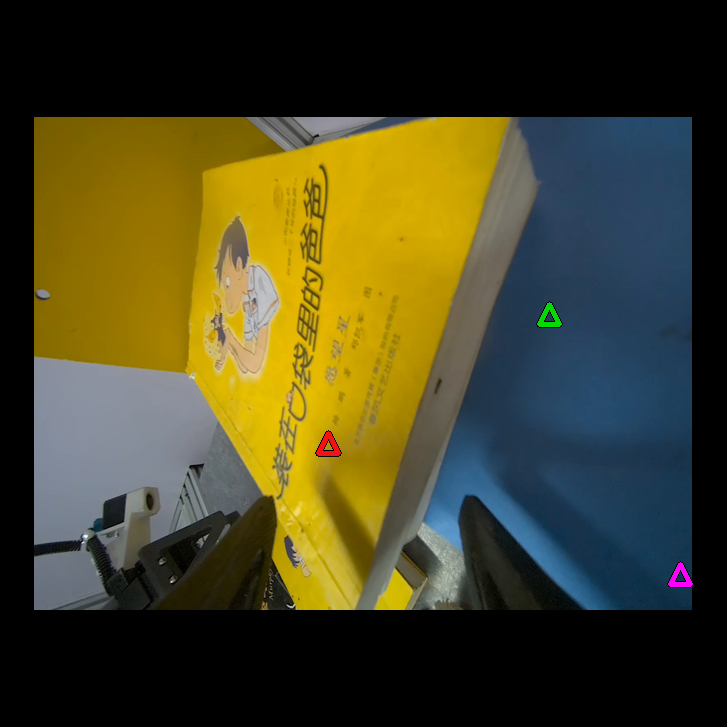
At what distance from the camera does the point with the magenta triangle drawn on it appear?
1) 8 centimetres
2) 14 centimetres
1
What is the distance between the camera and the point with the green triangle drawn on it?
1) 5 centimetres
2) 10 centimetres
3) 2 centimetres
2
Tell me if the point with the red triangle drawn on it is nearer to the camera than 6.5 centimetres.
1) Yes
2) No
2
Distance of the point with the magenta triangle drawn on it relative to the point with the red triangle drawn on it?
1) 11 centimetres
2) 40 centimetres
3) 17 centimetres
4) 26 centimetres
1
